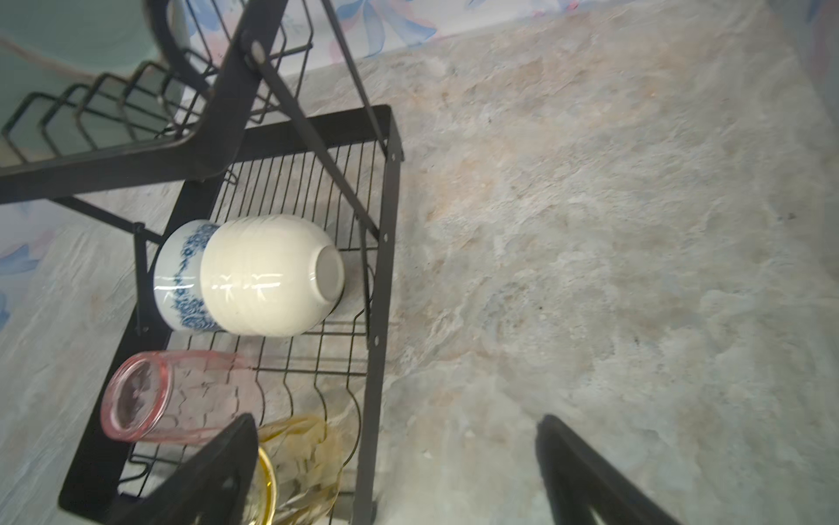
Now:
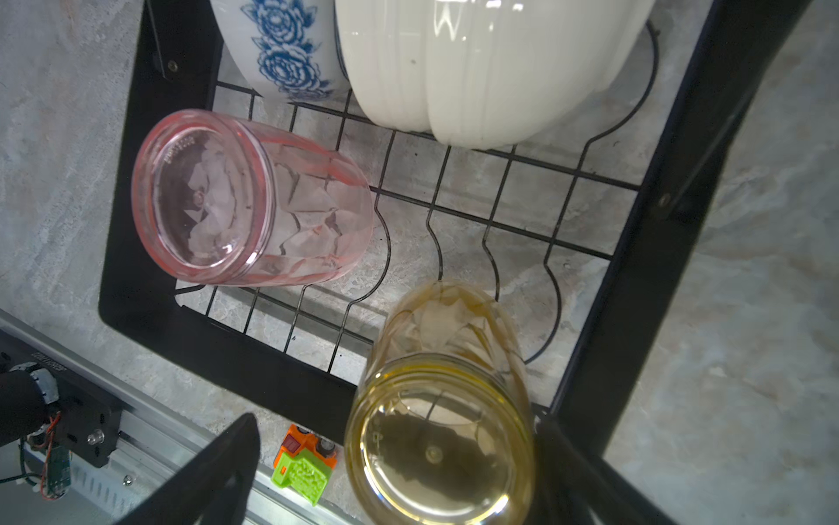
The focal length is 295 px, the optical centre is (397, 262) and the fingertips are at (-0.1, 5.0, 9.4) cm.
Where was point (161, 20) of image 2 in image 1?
[143, 309]
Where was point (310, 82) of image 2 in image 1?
[208, 324]
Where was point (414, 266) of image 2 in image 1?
[278, 413]
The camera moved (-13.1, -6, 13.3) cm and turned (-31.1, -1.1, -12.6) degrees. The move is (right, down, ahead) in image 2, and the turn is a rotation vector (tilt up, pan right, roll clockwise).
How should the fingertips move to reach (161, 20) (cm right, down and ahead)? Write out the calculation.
In image 1: (143, 309)
Lens distortion: small, but non-square pixels can throw off triangulation
Depth ≈ 16.5 cm
Right of the camera ≈ -13.2 cm
Down from the camera ≈ -12.8 cm
From the fingertips = (right, down, depth) - fingertips = (-13.2, -12.8, 16.5) - (-0.1, 5.0, 9.4) = (-13.1, -17.8, 7.1) cm
If I closed now, would that point be between the fingertips? no
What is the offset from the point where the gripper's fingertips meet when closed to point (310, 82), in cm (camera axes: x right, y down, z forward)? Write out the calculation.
In image 1: (208, 324)
Lens distortion: small
Corrected for the turn = (208, 324) rotated by (31.1, 1.1, 12.6) degrees = (211, 114)
Disparity in x = 211 - 310 = -99 px
Pixels from centre = 211 - 397 = -186 px
Depth = (focal length * move right - pixels from centre * move ahead) / disparity = (295 * (-13.1) - (-186) * 13.3) / (-99) = (-3864.5 - (-2473.8)) / (-99) = -1390.7 / (-99) = 14.0 cm
Right of the camera ≈ -4.1 cm
Down from the camera ≈ -8.0 cm
From the fingertips = (right, down, depth) - fingertips = (-4.1, -8.0, 14.0) - (-0.1, 5.0, 9.4) = (-4.0, -13.0, 4.6) cm
If I closed now, would that point be between the fingertips? no
